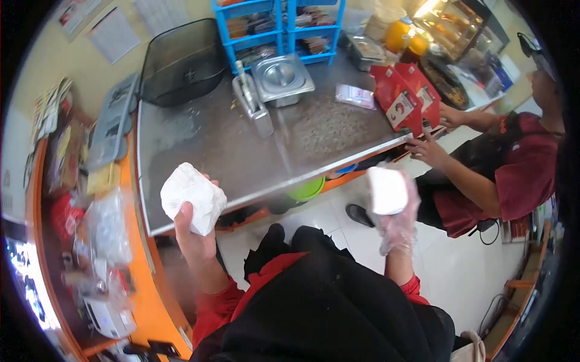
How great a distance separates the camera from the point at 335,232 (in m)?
1.268

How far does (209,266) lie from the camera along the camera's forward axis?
239 millimetres

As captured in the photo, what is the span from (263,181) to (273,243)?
63.1 cm

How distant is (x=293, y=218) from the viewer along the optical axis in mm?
1277

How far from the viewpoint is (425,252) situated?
110.0cm

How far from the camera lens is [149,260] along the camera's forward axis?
48.7 cm

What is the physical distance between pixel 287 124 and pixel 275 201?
64.2 centimetres

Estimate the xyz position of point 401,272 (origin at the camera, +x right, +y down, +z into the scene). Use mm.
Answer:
(222, 178, 275)

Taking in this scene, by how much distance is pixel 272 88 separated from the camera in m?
0.511

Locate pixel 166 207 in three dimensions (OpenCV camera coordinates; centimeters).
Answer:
(-14.0, 3.3, 18.6)

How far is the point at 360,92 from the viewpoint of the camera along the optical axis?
589mm

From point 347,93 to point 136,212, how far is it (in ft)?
2.928

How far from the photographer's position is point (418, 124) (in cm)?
45.1

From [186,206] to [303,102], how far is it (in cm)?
54.4

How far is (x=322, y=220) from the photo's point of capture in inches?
49.72

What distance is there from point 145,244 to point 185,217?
54.1 cm

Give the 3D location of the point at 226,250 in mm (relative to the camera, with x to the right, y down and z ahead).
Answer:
(-414, 495, 1194)
